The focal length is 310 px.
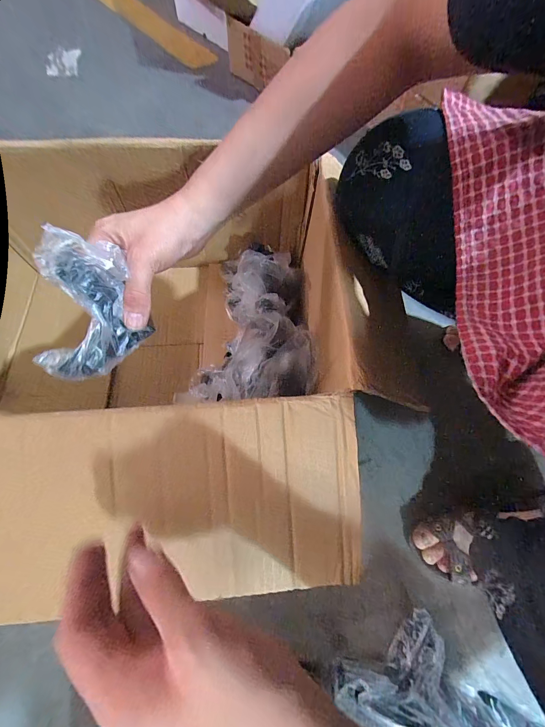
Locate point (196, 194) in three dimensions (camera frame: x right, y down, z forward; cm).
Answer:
(-7.1, -15.8, 29.3)

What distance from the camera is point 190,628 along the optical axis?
15.8cm

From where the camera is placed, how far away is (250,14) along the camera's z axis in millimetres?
1055

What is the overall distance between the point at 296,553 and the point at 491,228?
33.7cm

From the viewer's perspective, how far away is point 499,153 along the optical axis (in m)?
0.257

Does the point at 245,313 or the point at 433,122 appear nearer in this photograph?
the point at 433,122

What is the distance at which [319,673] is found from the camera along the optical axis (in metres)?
0.384

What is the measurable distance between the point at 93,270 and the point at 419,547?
516mm

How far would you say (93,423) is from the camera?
0.273 m

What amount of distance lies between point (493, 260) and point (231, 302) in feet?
1.324

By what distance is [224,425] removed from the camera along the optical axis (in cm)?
27.5

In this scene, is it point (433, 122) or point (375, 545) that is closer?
point (433, 122)

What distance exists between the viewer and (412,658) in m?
0.383

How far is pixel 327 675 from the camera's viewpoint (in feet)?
1.253

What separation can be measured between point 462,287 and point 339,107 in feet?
0.618

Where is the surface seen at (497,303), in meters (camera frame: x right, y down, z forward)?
(0.185, -0.049, 0.257)

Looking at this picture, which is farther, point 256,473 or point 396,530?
point 396,530

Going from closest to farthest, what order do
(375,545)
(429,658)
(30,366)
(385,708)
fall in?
(385,708) < (429,658) < (375,545) < (30,366)

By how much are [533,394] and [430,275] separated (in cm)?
19.9

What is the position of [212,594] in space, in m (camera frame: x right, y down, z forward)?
(-0.053, 0.203, 0.276)

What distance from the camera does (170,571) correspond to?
187mm

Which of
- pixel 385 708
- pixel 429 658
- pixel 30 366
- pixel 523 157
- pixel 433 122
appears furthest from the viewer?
pixel 30 366

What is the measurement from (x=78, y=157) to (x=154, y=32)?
2383mm
